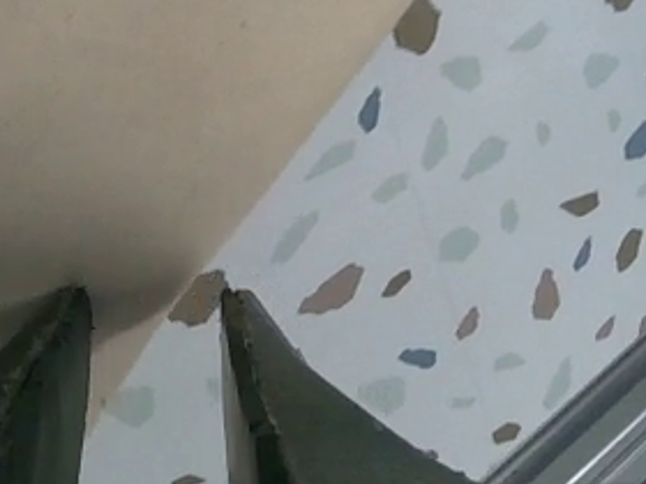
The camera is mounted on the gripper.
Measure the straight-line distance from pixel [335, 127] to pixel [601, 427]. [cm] 20.6
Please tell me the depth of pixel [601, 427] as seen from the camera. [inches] 14.6
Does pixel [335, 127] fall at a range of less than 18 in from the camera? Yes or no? Yes
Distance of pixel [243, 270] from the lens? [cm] 22.3
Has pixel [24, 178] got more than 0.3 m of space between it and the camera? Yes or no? No
